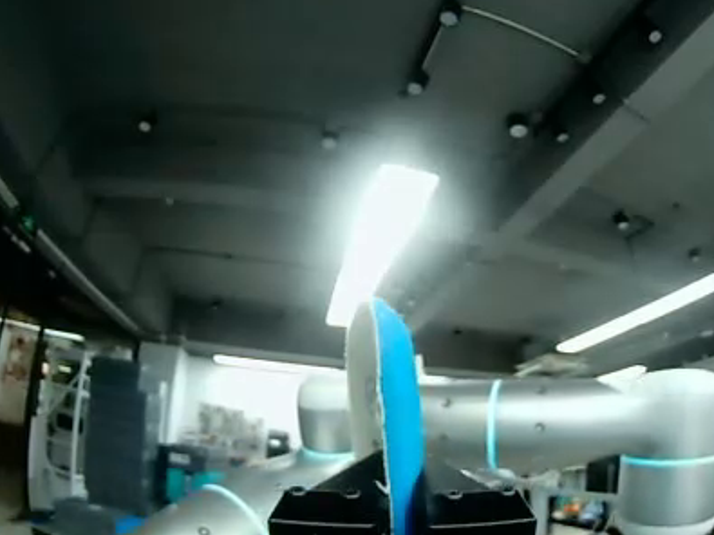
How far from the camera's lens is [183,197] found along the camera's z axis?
120.06 inches

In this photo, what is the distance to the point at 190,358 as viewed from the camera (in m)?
6.05

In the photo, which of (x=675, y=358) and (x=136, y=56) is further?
(x=675, y=358)

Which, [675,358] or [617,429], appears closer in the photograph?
[617,429]

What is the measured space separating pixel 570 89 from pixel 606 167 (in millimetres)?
856

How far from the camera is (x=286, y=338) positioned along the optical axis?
19.388ft

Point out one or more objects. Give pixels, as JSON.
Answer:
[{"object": "insole", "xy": [394, 420]}]

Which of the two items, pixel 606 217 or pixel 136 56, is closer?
pixel 136 56

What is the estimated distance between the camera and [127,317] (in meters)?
5.01

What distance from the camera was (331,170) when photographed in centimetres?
296.7

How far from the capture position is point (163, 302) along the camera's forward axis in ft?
18.29

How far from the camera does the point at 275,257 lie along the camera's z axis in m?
4.49

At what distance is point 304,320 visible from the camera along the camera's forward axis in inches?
238.49

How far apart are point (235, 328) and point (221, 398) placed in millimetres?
1199

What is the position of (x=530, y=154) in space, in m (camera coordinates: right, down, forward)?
(1.184, -0.830, 2.414)

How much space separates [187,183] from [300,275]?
225.6 cm

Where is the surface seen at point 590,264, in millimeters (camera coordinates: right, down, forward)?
(2217, -87, 3187)

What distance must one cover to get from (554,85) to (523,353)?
4.92 m
